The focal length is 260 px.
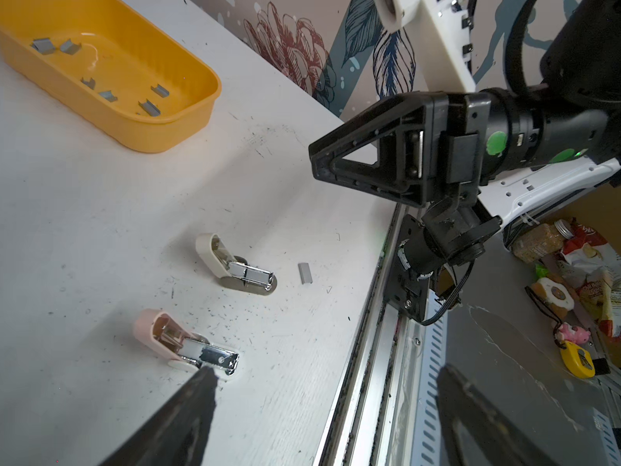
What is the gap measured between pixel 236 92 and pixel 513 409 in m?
0.677

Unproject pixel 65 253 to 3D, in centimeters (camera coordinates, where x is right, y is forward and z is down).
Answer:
(-23.5, 26.7, 1.8)

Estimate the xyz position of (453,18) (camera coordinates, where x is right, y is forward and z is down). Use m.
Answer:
(0.082, 0.142, -0.114)

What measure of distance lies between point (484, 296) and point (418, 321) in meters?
0.211

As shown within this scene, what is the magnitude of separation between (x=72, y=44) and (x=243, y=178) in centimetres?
29.9

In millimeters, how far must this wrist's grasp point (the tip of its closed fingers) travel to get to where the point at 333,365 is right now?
242

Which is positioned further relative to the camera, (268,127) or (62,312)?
(268,127)

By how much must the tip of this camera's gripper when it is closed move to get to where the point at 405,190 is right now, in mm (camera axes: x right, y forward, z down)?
(59, 77, -75)

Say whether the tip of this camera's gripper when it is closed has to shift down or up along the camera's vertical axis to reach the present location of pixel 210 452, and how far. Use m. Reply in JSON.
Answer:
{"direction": "down", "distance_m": 0.128}

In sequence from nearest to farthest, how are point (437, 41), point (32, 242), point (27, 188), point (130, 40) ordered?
point (437, 41), point (32, 242), point (27, 188), point (130, 40)

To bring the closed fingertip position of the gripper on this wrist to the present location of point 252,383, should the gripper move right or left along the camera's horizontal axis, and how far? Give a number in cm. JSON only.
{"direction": "left", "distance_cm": 6.3}

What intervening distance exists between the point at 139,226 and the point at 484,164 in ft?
1.123

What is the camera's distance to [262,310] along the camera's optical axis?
1.029ft

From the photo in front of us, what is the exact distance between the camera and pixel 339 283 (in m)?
0.377

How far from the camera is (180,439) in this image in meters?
0.076

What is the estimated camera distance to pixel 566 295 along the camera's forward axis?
0.540m

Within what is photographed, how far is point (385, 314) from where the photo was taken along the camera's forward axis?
38.1 centimetres

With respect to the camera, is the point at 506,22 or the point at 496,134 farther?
the point at 506,22

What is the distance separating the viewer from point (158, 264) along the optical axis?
295mm

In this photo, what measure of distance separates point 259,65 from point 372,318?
1.789 ft

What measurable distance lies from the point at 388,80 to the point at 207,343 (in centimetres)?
58.5

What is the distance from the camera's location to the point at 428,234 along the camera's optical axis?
15.47 inches

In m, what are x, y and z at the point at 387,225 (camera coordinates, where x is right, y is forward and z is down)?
(0.146, 0.485, -0.013)

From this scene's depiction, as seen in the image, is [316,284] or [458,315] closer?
[316,284]

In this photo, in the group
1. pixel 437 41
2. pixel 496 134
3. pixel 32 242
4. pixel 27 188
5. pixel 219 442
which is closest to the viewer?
pixel 437 41

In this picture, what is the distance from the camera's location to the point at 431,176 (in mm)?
167

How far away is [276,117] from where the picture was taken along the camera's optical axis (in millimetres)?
512
